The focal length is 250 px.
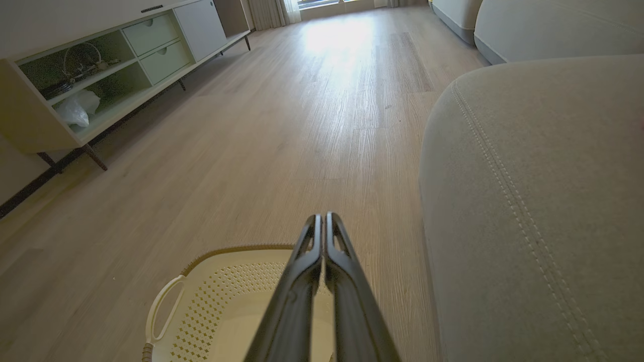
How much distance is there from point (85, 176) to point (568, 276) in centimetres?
153.3

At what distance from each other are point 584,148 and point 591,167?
0.086ft

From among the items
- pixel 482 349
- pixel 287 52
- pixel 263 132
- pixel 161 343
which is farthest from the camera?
pixel 287 52

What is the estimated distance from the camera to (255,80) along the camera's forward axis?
5.349ft

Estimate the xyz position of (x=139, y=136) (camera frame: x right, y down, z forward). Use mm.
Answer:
(-959, -236, 1296)

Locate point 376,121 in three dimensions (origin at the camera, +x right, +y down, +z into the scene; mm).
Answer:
(212, -230, 971)

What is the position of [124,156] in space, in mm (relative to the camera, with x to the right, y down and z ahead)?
(-931, -119, 1162)

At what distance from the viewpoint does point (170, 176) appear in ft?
3.107

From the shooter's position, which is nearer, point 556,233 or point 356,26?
point 556,233

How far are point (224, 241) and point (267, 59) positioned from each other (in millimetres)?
1713

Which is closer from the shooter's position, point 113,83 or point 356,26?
point 113,83

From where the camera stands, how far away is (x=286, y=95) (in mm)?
1334

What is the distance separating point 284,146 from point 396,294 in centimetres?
65.3

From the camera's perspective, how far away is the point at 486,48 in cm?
113.5

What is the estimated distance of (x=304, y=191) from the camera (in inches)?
29.51

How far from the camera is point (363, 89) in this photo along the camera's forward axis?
1221mm

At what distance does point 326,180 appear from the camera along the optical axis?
76.8 centimetres

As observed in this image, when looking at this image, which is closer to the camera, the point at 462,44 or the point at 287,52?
the point at 462,44

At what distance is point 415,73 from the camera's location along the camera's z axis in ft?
4.127

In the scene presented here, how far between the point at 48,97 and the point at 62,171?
450 millimetres

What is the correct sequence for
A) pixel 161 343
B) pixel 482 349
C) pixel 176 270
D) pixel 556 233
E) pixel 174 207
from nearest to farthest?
pixel 556 233
pixel 482 349
pixel 161 343
pixel 176 270
pixel 174 207

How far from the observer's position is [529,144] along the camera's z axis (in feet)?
0.846

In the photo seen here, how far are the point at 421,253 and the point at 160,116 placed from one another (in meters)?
1.580
